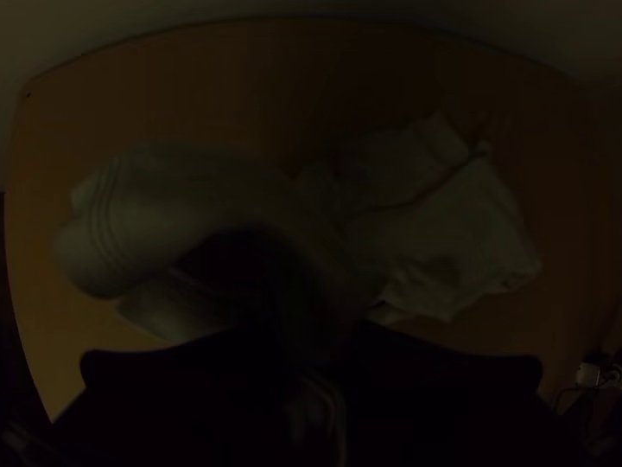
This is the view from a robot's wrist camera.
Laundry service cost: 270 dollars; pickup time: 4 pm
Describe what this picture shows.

A dim, wide-angle view shows pale, crumpled cloth items on a brownish surface, with the dark gripper at the bottom.

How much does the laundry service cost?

The laundry service costs 270 dollars.

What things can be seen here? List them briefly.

Pale cloth items, a brownish tabletop, a dark gripper, cables

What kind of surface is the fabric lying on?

It is lying on a flat, brownish surface that looks like a tabletop.

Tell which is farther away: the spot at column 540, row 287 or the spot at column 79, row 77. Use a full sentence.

As for the spot at column 540, row 287 and the spot at column 79, row 77, the farther away is the spot at column 540, row 287.

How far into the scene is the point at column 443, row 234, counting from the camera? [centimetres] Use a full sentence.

The range from the camera to the point at column 443, row 234 is 27.4 centimetres.

